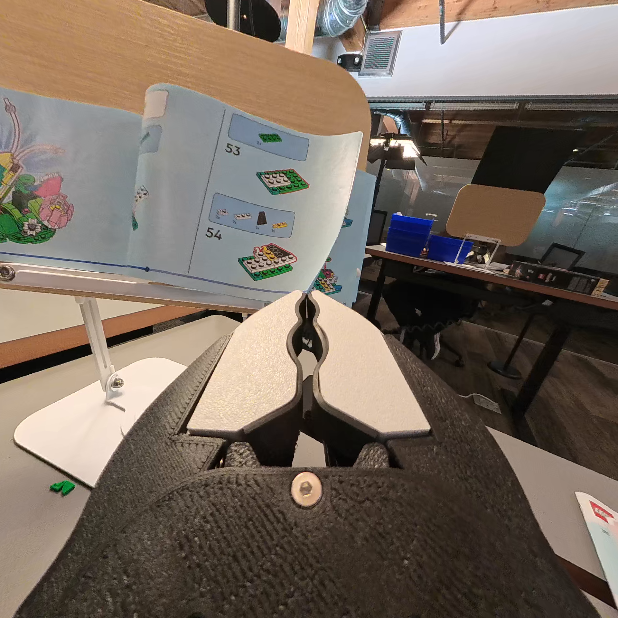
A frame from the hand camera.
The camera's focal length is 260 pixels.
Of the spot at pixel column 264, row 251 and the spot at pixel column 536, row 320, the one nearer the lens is the spot at pixel column 264, row 251.
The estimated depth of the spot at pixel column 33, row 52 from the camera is 192 mm.
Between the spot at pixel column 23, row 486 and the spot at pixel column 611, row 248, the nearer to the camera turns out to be the spot at pixel column 23, row 486.
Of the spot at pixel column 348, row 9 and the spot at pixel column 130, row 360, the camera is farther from the spot at pixel column 348, row 9.
